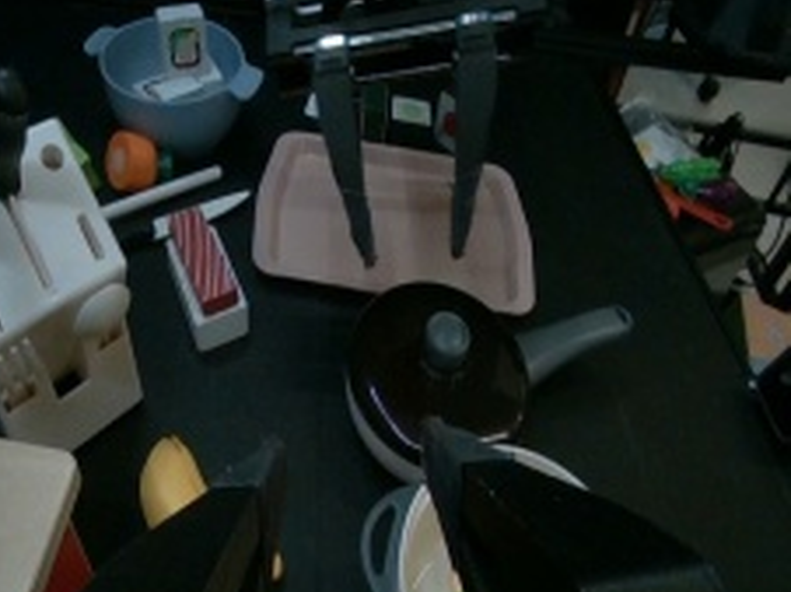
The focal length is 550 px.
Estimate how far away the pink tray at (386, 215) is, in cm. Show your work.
True size: about 21.8 cm
Edges: (256, 199), (529, 243)
Size in pixels = sqrt((529 - 256)^2 + (243 - 199)^2) = 277 px
Depth = focal length * true size / size in pixels = 550 * 21.8 / 277 = 43.3 cm
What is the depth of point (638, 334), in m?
0.41
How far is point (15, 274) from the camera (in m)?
0.23
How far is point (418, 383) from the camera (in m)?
0.32
